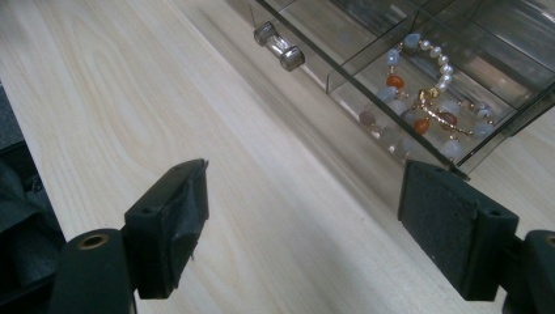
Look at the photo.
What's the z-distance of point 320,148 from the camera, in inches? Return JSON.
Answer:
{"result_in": 7.0}
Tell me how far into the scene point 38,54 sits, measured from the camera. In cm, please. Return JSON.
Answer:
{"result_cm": 21.7}
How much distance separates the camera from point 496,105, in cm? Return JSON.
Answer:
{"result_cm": 14.3}
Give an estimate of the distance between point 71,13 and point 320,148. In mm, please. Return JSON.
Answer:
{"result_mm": 238}
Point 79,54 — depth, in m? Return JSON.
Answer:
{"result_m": 0.216}
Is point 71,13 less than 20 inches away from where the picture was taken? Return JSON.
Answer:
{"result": true}
